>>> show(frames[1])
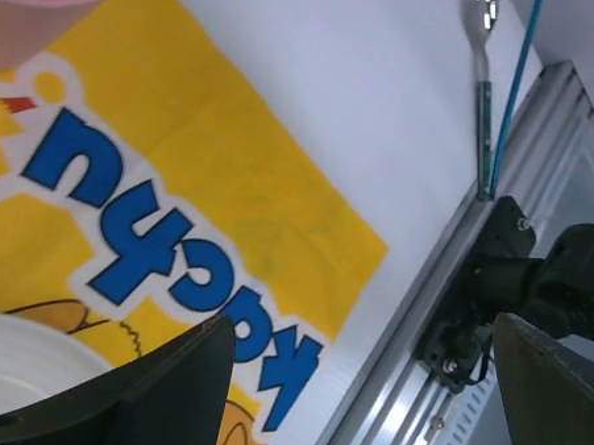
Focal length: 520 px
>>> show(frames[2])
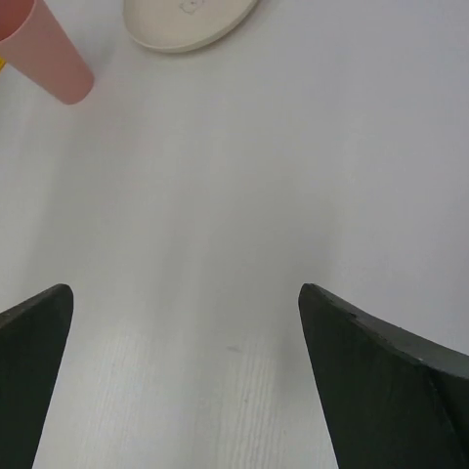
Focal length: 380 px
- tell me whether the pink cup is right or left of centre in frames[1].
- Left.
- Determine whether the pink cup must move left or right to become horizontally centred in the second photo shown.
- Right.
